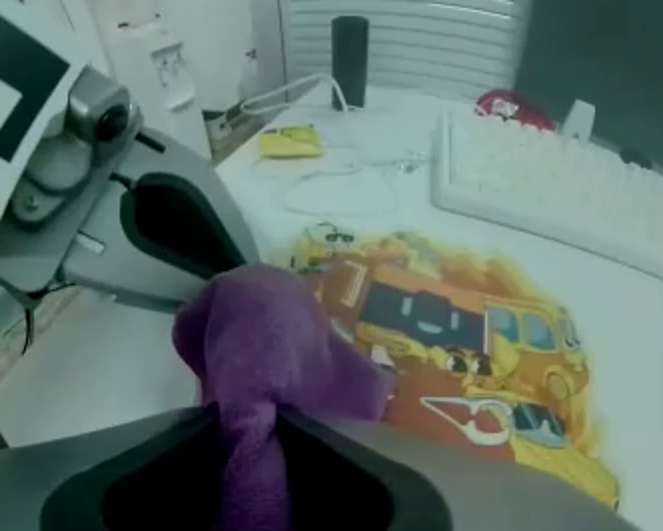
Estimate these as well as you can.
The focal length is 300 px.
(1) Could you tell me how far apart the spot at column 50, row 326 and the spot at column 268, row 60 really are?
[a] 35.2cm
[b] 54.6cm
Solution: [b] 54.6cm
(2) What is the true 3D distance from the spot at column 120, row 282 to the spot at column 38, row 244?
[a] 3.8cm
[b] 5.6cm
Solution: [a] 3.8cm
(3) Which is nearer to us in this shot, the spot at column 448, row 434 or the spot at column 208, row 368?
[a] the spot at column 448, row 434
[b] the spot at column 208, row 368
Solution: [b] the spot at column 208, row 368
